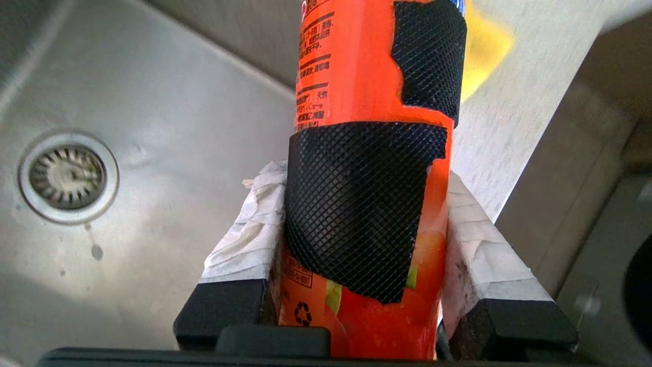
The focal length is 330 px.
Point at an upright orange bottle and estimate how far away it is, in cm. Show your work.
Position in the image: (351, 76)
Edges: (288, 169), (448, 183)
Apparent size = √((448 − 288)² + (183 − 169)²) = 161 px
Real size ≈ 5.1 cm
Distance from the camera = focal length × real size / apparent size = 330 × 5.1 / 161 = 10.5 cm
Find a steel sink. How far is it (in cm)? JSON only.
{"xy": [153, 118], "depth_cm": 42.4}
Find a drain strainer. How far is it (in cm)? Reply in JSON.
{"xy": [68, 177], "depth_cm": 40.7}
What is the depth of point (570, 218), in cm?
108.6
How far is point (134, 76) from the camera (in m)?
0.42
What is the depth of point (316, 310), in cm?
10.1
